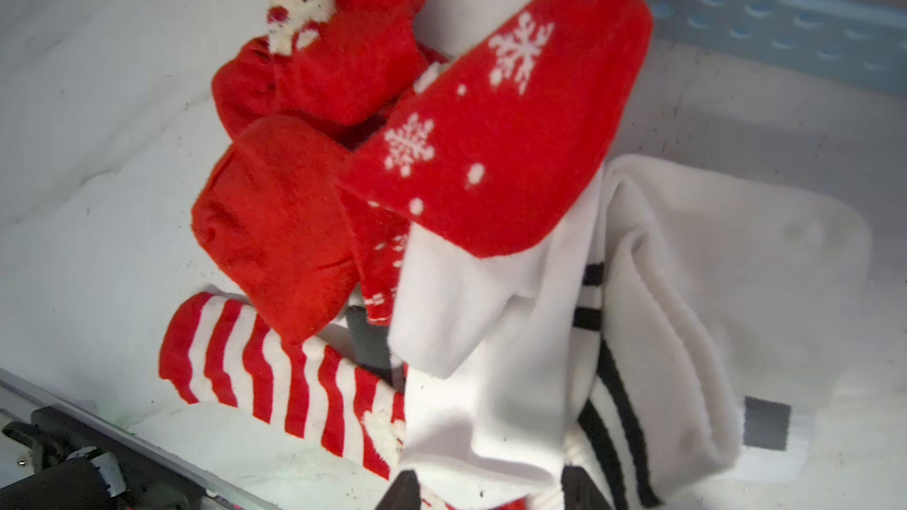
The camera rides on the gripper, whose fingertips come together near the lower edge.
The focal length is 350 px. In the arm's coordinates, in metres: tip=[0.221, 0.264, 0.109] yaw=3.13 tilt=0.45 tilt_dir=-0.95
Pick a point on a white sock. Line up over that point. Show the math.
White sock: at (486, 418)
Where the gripper would land: (510, 442)
Offset right in the image ≈ -0.009 m
Offset up in the image ≈ 0.007 m
Image right, in the arm's axes = (cos(yaw), sin(yaw)) = (cos(3.13), sin(3.13)) = (-1.000, 0.012)
Image up, in the arm's axes = (-sin(yaw), cos(yaw)) = (-0.012, -1.000)
Move = offset right * image right + offset up * image up = -0.009 * (-1.000, 0.012) + 0.007 * (-0.012, -1.000) = (0.009, -0.007) m
Target = tip + move = (0.221, 0.264) + (0.009, -0.007) = (0.230, 0.257) m
Length of the move = sqrt(0.009^2 + (-0.007)^2) = 0.011 m
Lined up already (within 0.02 m)? 0.011 < 0.02, so yes
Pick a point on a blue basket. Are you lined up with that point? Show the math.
Blue basket: at (853, 53)
Where the gripper would land: (510, 442)
Offset right in the image ≈ 0.108 m
Offset up in the image ≈ 0.122 m
Image right, in the arm's axes = (cos(yaw), sin(yaw)) = (cos(3.13), sin(3.13)) = (-1.000, 0.012)
Image up, in the arm's axes = (-sin(yaw), cos(yaw)) = (-0.012, -1.000)
Move = offset right * image right + offset up * image up = 0.108 * (-1.000, 0.012) + 0.122 * (-0.012, -1.000) = (-0.109, -0.121) m
Target = tip + move = (0.221, 0.264) + (-0.109, -0.121) = (0.112, 0.143) m
Length of the move = sqrt((-0.109)^2 + (-0.121)^2) = 0.163 m
Lined up (within 0.02 m)? 0.163 >= 0.02, so no
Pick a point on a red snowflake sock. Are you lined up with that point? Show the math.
Red snowflake sock: at (486, 154)
Where the gripper would land: (510, 442)
Offset right in the image ≈ -0.004 m
Offset up in the image ≈ 0.085 m
Image right, in the arm's axes = (cos(yaw), sin(yaw)) = (cos(3.13), sin(3.13)) = (-1.000, 0.012)
Image up, in the arm's axes = (-sin(yaw), cos(yaw)) = (-0.012, -1.000)
Move = offset right * image right + offset up * image up = -0.004 * (-1.000, 0.012) + 0.085 * (-0.012, -1.000) = (0.003, -0.085) m
Target = tip + move = (0.221, 0.264) + (0.003, -0.085) = (0.224, 0.179) m
Length of the move = sqrt(0.003^2 + (-0.085)^2) = 0.085 m
Lined up (within 0.02 m)? 0.085 >= 0.02, so no
